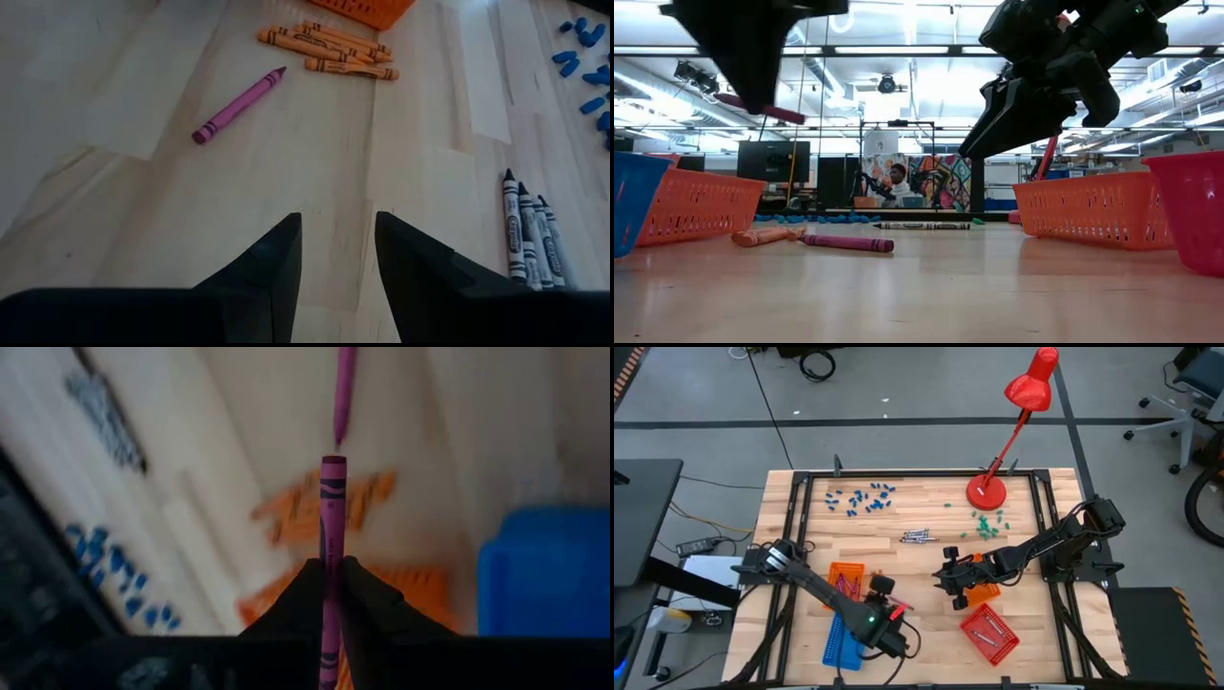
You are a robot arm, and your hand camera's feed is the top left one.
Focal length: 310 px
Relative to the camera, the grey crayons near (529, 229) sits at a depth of 22.9 centimeters.
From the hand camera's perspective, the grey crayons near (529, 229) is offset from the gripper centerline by 6.4 centimeters down.
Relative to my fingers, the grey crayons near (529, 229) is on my right.
